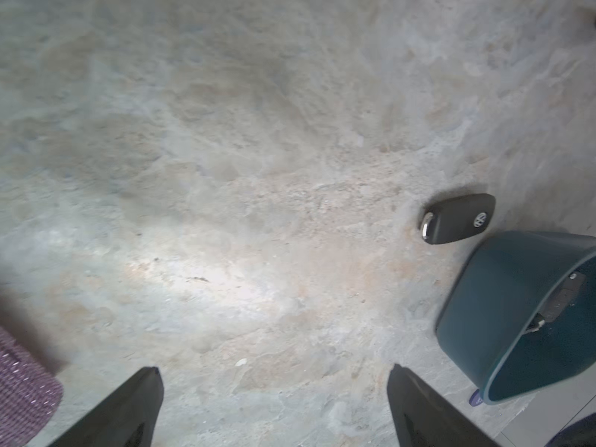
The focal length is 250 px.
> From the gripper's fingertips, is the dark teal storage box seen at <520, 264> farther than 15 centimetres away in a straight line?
Yes
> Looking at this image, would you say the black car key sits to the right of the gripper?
Yes
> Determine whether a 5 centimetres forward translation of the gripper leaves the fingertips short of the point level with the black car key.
Yes
